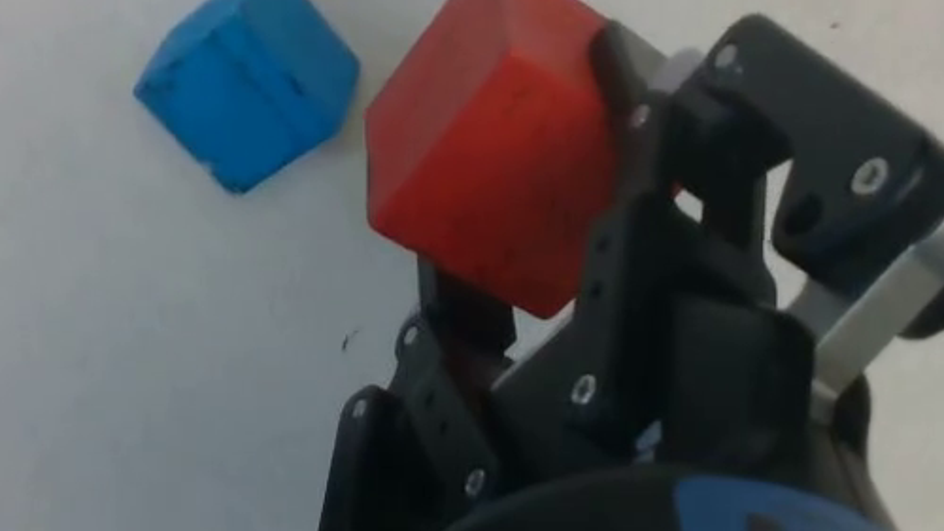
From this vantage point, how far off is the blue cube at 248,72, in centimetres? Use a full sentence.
The distance between the lens and the blue cube at 248,72 is 36.5 centimetres.
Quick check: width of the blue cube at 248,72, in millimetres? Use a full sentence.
The real width of the blue cube at 248,72 is roughly 66 millimetres.
